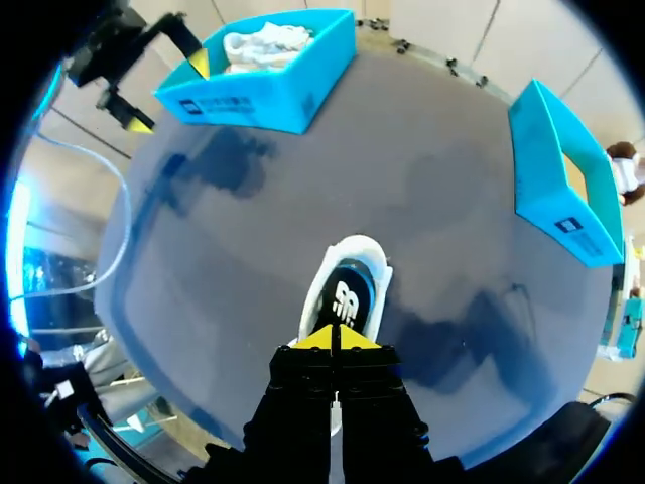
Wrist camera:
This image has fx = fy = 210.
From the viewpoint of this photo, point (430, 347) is 268 millimeters away.
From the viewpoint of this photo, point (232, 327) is 292 millimeters away.
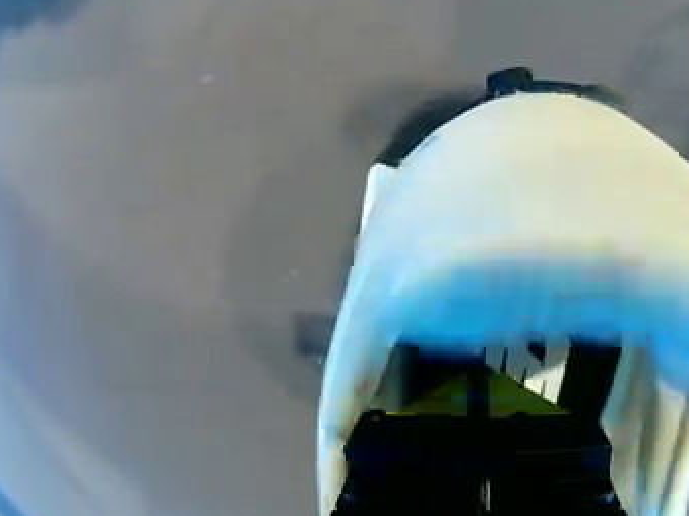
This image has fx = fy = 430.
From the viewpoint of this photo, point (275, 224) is 157 millimeters away.
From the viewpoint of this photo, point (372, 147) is 144 millimeters away.
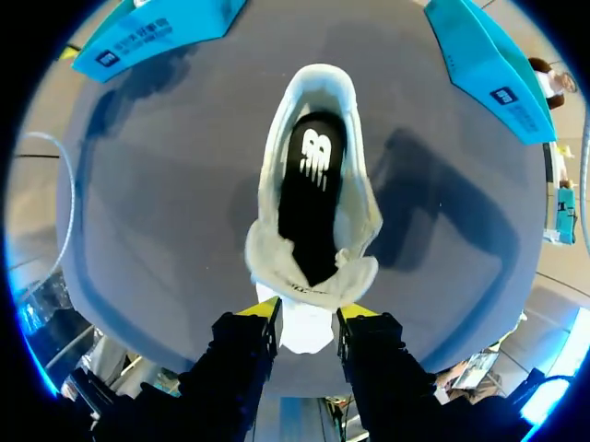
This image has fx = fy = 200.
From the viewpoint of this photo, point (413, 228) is 242 millimeters away.
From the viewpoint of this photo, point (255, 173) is 217 millimeters away.
